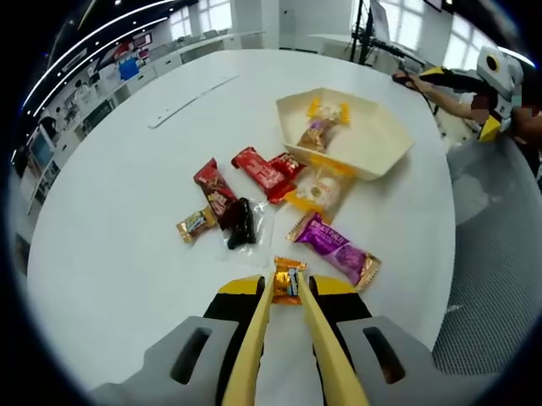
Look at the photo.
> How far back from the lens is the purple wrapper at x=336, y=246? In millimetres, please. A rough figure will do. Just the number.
147
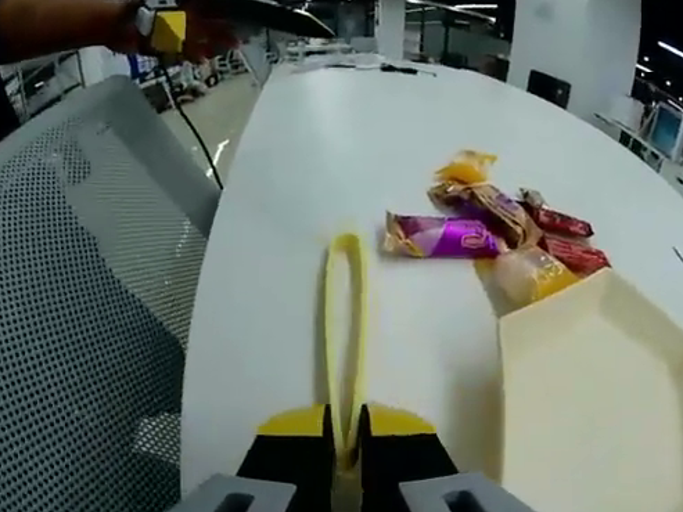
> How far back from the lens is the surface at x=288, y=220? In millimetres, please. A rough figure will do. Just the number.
220
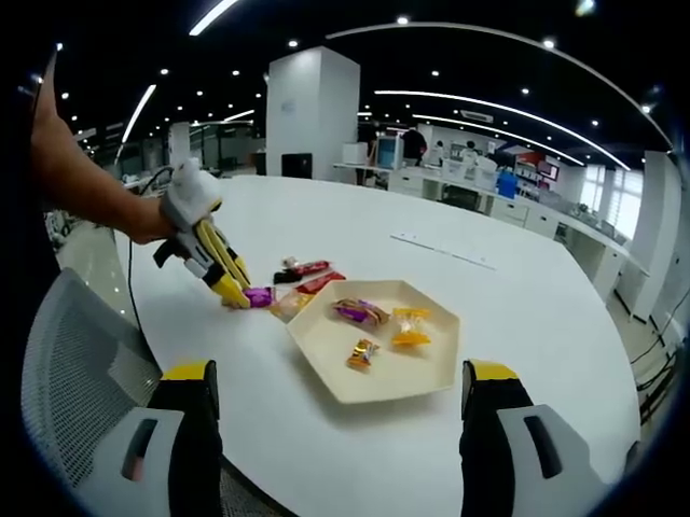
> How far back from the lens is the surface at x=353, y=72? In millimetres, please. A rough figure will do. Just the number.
2495
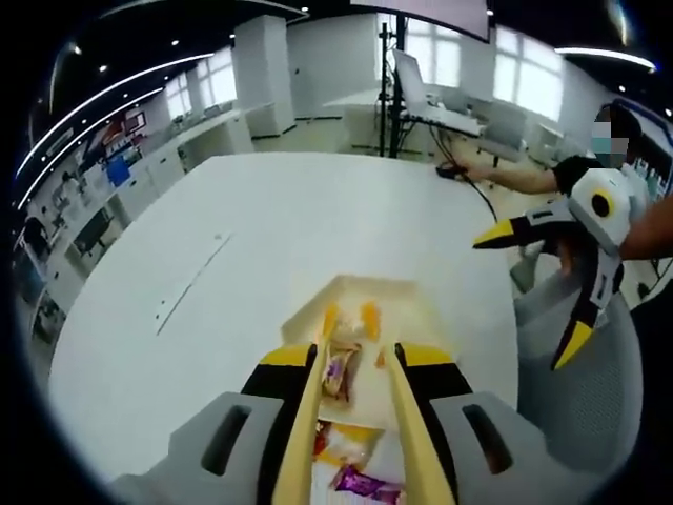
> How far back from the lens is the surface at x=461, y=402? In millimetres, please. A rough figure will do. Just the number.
54
